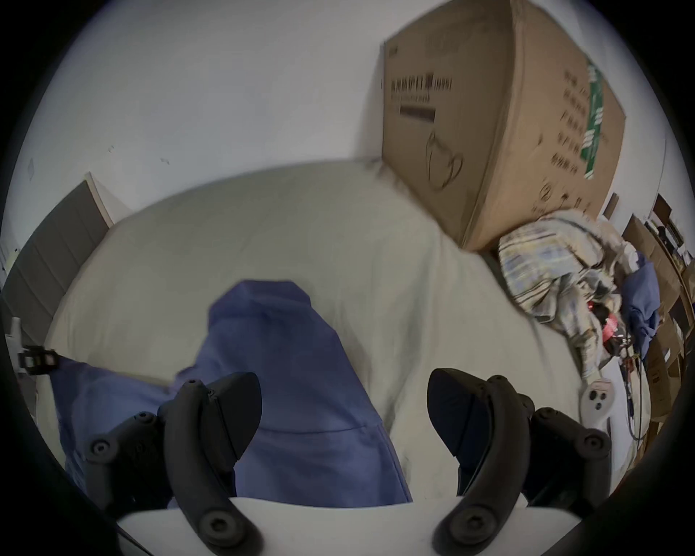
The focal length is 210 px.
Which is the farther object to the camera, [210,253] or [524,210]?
[210,253]

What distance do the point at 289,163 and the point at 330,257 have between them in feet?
1.99

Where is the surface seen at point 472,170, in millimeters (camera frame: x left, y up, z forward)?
(-196, 170, 256)

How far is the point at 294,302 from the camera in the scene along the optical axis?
223mm

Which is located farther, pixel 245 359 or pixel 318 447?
pixel 245 359

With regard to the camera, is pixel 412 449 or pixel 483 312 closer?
pixel 412 449

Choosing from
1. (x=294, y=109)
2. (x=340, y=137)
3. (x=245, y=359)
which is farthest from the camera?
(x=340, y=137)

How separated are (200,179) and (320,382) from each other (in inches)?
36.83

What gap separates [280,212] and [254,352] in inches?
12.55

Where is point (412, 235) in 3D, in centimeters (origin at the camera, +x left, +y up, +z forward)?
(-11.5, 7.5, 34.6)

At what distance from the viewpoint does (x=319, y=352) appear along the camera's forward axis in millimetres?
195

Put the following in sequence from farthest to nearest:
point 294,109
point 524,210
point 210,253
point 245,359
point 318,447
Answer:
point 294,109
point 210,253
point 524,210
point 245,359
point 318,447

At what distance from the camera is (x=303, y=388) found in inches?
6.69

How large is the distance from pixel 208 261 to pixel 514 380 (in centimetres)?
48.6

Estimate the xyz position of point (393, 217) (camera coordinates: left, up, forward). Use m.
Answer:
(-0.091, 0.122, 0.389)

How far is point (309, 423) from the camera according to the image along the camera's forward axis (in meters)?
0.15

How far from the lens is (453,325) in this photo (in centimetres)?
22.2

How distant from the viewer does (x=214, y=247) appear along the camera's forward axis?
1.108 feet

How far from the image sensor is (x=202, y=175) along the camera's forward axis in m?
0.66

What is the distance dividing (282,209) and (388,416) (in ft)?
1.40

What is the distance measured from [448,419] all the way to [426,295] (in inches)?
7.62

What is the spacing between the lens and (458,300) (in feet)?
0.81

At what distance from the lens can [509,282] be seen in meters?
0.24
